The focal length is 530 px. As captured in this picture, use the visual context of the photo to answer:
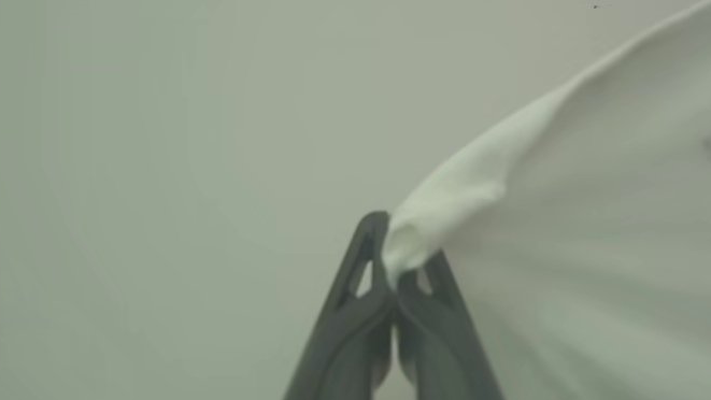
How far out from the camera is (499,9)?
1.227 feet

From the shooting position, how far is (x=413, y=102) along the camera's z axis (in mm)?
408

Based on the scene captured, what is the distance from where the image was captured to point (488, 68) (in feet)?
1.24

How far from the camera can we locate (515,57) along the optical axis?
36.6 cm
